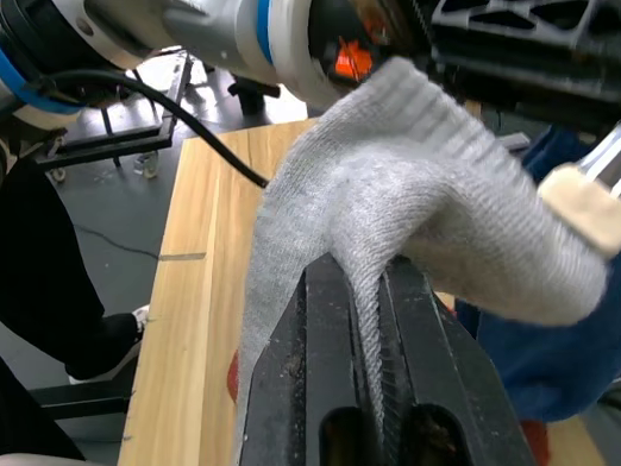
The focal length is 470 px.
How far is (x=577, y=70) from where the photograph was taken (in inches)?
3.82

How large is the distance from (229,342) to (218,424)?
67 mm

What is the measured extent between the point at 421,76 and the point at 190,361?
0.323 meters

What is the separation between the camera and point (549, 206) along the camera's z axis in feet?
0.308

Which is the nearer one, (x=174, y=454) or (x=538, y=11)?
(x=538, y=11)

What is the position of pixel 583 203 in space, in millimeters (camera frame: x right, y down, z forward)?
(56, -6, 93)

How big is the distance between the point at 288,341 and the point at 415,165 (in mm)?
40

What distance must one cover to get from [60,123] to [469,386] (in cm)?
25.7

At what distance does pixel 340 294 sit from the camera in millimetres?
74

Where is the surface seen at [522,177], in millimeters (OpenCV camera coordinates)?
(43, -11, 93)

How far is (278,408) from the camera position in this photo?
6.1 centimetres

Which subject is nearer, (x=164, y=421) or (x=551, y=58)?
(x=551, y=58)

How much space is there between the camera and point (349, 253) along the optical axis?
7.8cm

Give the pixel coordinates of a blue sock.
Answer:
(582, 341)

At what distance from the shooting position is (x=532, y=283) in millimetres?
92

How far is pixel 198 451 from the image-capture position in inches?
12.49

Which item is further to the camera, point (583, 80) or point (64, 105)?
point (64, 105)

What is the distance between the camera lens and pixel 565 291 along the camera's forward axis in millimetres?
93
